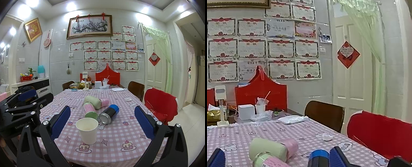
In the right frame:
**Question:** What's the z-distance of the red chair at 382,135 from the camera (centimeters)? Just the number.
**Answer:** 73.0

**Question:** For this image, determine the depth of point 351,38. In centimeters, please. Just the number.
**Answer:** 243.7

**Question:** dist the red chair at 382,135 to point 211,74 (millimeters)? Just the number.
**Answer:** 1320

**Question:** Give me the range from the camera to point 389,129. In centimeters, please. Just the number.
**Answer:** 70.3

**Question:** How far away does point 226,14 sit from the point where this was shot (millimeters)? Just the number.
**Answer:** 1260

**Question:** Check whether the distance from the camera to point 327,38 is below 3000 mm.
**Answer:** yes

